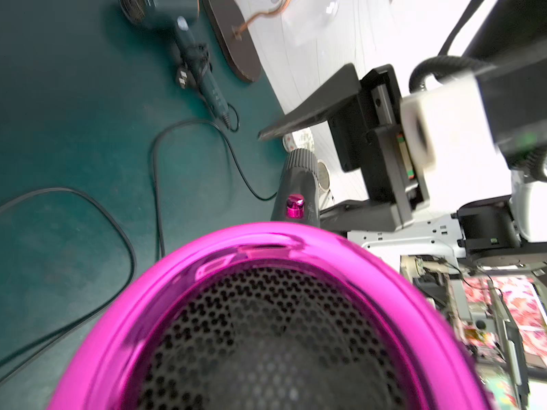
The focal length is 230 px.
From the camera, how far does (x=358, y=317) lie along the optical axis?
2.48 inches

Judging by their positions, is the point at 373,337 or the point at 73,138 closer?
the point at 373,337

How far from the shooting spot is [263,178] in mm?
557

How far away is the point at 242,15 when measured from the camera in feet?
1.921

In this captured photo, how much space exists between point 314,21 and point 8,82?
17.22 inches

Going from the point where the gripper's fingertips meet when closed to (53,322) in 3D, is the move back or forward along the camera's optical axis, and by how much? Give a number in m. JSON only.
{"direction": "forward", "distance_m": 0.146}

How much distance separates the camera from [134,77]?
35.4 cm

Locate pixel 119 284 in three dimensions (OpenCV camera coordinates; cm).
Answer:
(-19.6, 9.5, 29.3)

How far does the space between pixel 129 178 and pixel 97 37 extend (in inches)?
7.81

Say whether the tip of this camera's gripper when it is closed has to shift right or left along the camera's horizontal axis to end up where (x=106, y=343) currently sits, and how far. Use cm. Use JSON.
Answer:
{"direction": "left", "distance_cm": 3.7}

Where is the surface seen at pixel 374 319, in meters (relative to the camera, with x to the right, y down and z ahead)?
(0.026, 0.028, 0.061)

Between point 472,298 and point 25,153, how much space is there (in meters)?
1.077

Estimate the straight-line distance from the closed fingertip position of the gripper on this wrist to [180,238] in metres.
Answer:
0.307

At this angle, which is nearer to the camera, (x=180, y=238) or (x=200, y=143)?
(x=180, y=238)

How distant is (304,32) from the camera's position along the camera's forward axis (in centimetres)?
42.9

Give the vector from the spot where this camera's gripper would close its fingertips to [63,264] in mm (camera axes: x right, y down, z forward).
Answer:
(-233, 15, 159)

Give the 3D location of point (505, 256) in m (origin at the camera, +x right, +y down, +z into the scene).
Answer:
(0.363, 0.075, 0.367)

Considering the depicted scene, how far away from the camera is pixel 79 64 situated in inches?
11.76

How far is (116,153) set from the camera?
1.037ft

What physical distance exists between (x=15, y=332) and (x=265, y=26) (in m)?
0.727

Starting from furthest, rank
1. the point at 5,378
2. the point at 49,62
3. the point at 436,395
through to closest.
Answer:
the point at 49,62, the point at 5,378, the point at 436,395

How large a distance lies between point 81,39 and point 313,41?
0.524 meters

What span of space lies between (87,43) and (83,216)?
22.8 centimetres

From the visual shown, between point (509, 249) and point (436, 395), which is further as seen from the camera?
point (509, 249)

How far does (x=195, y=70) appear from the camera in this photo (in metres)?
0.406

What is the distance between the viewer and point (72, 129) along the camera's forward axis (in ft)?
0.926

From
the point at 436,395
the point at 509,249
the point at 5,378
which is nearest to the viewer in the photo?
the point at 436,395
